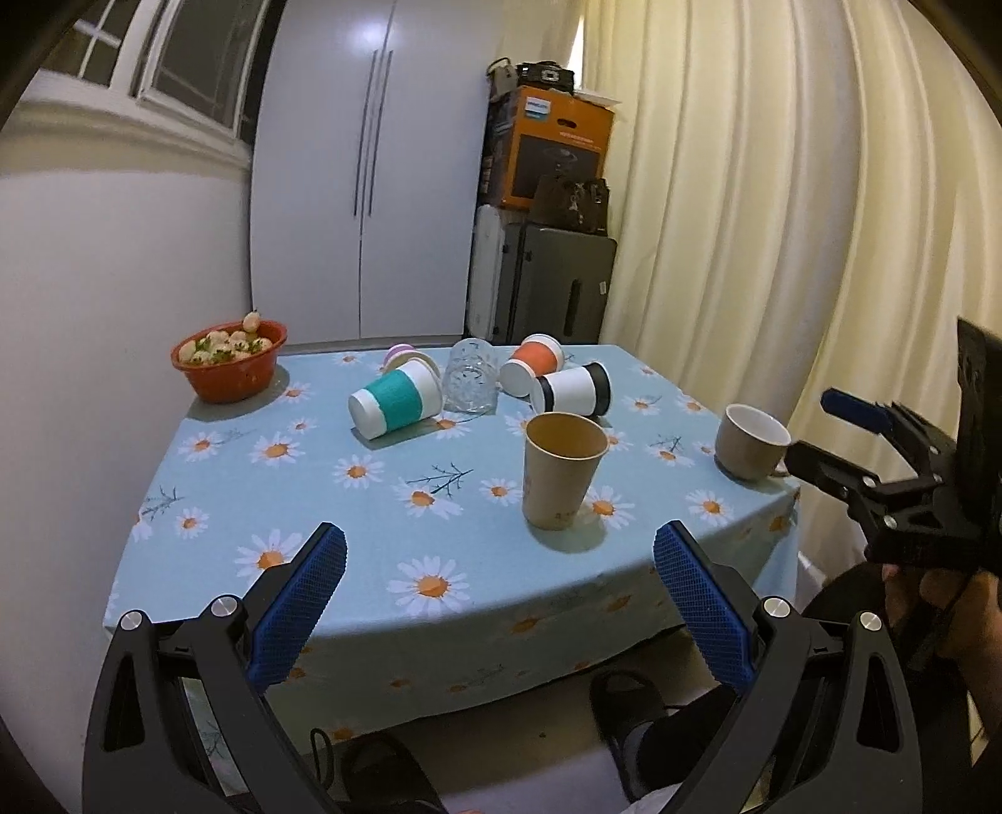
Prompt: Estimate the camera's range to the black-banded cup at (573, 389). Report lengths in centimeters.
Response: Roughly 48.0 cm

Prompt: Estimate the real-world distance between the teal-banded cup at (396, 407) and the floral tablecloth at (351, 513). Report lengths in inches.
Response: Roughly 5.2 in

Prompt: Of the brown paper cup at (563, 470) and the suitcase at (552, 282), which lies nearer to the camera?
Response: The brown paper cup

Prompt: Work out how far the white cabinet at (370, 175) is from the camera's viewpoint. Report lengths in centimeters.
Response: Roughly 133.6 cm

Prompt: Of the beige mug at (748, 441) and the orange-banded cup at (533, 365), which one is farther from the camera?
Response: The orange-banded cup

